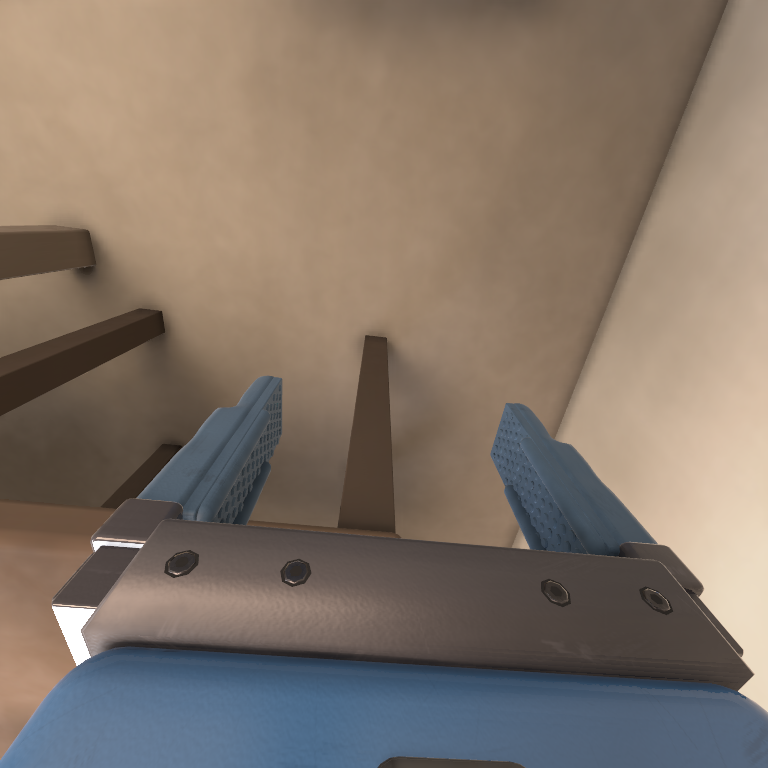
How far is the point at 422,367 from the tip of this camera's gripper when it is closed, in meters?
0.68

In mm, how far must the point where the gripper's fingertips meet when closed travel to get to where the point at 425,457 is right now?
815

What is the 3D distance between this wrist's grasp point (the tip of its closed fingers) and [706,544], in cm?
61.7

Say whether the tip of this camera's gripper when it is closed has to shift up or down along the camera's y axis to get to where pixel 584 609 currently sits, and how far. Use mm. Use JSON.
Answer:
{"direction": "down", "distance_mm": 21}

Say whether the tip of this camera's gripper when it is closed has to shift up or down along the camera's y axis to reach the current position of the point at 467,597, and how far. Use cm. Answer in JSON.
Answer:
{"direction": "down", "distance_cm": 1.9}

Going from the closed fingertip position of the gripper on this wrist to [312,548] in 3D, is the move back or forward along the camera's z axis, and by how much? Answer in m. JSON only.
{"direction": "back", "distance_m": 0.093}

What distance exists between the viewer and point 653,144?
642mm

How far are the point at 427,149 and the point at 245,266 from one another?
425 millimetres

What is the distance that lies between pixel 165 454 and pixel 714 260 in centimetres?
117.5

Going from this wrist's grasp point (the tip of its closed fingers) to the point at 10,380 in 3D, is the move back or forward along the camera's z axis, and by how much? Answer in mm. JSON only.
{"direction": "forward", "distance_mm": 301}

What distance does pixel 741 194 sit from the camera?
1.660ft

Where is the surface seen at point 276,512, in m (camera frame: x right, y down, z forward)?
(-0.316, 0.378, 1.019)

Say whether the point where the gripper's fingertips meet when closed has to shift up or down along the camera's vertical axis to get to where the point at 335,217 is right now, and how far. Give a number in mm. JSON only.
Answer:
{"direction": "up", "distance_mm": 346}

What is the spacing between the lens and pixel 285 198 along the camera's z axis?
26.60 inches

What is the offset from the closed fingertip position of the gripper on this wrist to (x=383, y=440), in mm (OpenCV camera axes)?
(-4, 53, 265)

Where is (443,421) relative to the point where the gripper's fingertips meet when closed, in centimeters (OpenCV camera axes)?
(14.9, 8.1, 73.9)

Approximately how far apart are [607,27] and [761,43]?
0.701 ft

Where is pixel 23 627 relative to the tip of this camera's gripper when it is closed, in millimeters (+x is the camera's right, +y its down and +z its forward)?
(-284, 174, 117)

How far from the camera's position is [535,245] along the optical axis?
2.344 ft

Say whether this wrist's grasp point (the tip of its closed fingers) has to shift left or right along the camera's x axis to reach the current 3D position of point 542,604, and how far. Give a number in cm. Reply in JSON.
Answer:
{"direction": "right", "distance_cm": 2.2}
